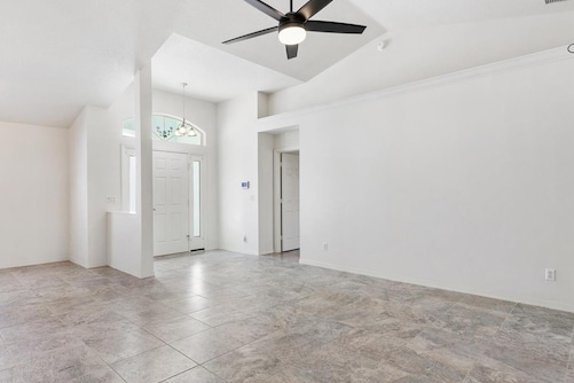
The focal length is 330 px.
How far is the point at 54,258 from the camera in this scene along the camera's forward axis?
5.97m

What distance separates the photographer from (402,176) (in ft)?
16.5

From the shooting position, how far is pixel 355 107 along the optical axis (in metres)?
5.54

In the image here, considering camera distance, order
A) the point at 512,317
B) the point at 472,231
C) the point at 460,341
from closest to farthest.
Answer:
the point at 460,341
the point at 512,317
the point at 472,231

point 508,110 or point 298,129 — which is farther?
point 298,129

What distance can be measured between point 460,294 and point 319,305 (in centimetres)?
193

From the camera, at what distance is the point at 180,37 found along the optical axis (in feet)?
15.1

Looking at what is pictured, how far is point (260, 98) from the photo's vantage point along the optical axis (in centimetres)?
709

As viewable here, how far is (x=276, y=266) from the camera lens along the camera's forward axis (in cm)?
592

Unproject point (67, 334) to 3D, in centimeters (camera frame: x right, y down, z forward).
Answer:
(-209, 135, 290)

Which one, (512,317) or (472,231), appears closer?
(512,317)

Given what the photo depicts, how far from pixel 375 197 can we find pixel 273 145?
2.91 meters

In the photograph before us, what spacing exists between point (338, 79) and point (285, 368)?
16.6 feet

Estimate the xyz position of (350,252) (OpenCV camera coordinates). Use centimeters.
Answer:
(103, 102, 557)

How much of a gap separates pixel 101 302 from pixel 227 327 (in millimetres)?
1801

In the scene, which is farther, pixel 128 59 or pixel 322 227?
pixel 322 227

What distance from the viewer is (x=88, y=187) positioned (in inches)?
219

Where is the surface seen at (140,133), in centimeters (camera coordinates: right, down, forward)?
(-224, -88, 484)

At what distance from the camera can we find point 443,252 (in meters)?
4.67

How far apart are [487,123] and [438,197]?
1085 mm

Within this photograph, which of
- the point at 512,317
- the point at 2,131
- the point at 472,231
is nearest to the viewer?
the point at 512,317

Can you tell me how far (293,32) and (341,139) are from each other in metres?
2.81

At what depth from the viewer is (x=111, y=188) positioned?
5.90 m
